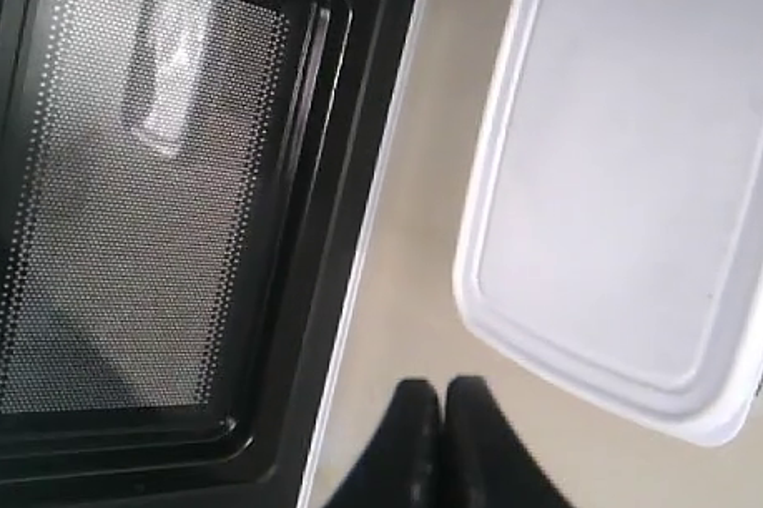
Input: In this wrist-cam shot, is the container at x=664, y=136 right of the fingers?
Output: Yep
Input: Please report the up or down distance, in the wrist camera image, between the gripper's pointing line and the container at x=664, y=136. Measure in centimeters. Positive means down.
Output: -0.2
Input: What is the projected distance from the fingertips to the container at x=664, y=136 along the approach direction in centimeters?
Output: 16.0
